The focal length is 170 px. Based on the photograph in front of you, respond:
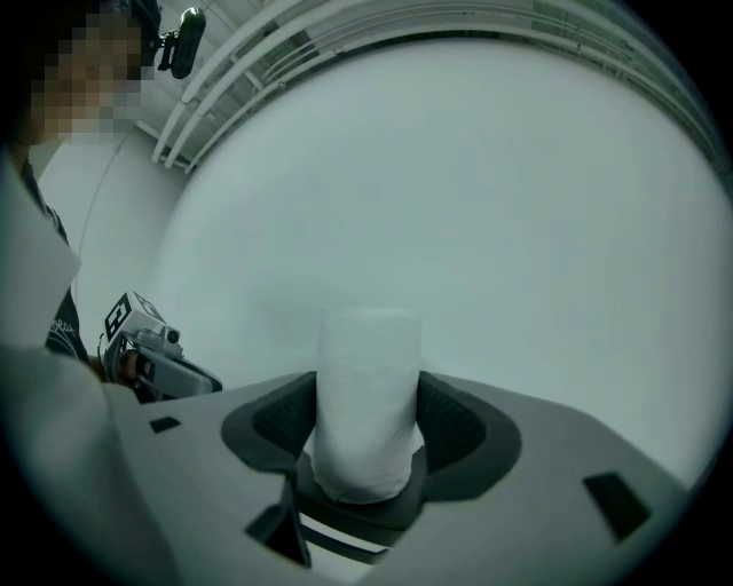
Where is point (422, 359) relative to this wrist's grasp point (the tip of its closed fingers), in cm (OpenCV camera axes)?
(5.3, 0.5, 2.9)

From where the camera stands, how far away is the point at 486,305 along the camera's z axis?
0.127m

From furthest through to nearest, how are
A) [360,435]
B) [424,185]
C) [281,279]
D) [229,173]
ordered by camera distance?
[229,173] > [281,279] > [424,185] > [360,435]

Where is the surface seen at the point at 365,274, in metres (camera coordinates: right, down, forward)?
(-0.001, -0.016, 0.171)

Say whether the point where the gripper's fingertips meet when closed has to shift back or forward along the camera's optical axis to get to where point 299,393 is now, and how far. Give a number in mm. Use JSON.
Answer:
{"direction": "back", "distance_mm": 38}

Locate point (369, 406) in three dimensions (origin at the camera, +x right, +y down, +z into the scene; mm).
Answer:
(1, 53, 70)

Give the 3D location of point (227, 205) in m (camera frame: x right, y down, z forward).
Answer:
(-0.380, -0.231, 0.367)

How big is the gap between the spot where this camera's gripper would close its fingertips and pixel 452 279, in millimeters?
108

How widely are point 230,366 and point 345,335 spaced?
0.901 feet

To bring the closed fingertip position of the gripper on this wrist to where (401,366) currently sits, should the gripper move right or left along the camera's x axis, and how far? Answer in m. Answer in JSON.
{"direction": "right", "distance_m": 0.023}

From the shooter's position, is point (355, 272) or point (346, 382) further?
point (355, 272)

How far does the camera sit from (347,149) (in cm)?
23.6

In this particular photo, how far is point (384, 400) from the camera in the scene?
0.235ft

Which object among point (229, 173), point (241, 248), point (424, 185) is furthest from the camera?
point (229, 173)

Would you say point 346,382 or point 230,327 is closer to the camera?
point 346,382

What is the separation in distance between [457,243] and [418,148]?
15.3cm

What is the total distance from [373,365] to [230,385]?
0.287 meters

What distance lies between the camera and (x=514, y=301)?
11.8 cm

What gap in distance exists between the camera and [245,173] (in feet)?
1.249

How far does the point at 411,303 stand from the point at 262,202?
1.091 ft

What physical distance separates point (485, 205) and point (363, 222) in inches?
5.11

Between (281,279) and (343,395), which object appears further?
(281,279)

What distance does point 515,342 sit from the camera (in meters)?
0.111

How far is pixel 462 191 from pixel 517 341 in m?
0.154

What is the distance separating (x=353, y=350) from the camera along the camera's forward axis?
0.070m

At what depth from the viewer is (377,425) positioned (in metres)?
0.070

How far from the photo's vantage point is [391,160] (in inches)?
7.80
